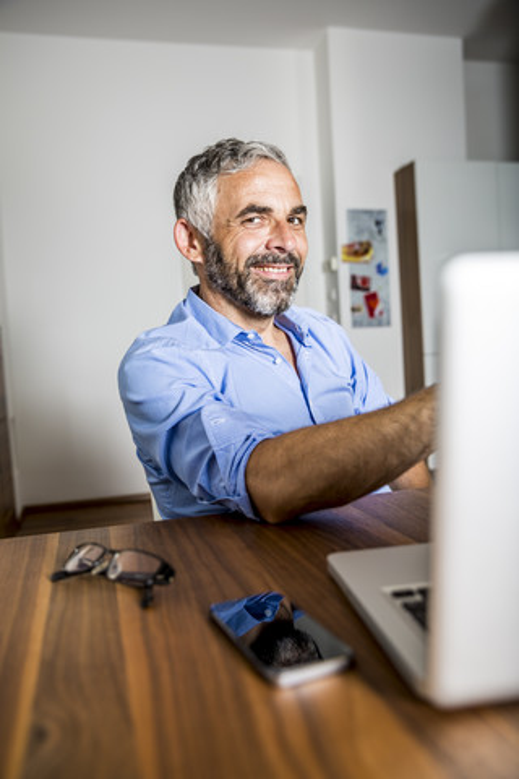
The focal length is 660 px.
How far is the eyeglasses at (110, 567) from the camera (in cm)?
73.4
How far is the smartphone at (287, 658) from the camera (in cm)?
55.1
